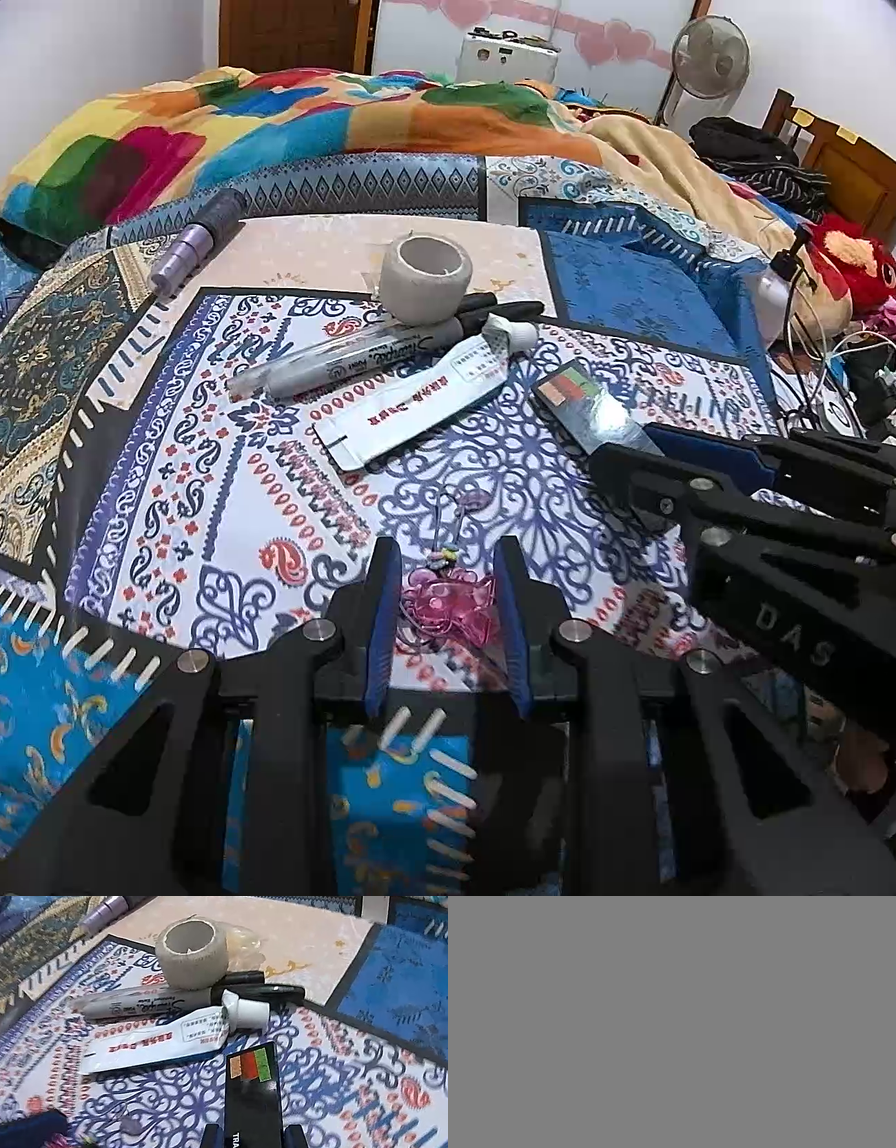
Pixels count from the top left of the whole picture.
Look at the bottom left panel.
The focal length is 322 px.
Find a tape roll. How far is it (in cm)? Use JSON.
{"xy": [195, 952], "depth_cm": 14.7}
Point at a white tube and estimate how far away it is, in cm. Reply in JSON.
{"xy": [160, 1046], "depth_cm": 15.5}
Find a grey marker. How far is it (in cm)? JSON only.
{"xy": [144, 1008], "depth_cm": 17.0}
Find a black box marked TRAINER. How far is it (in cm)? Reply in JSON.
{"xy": [253, 1129], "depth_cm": 12.0}
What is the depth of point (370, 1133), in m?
0.124
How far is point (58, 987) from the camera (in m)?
0.206
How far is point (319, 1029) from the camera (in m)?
0.157
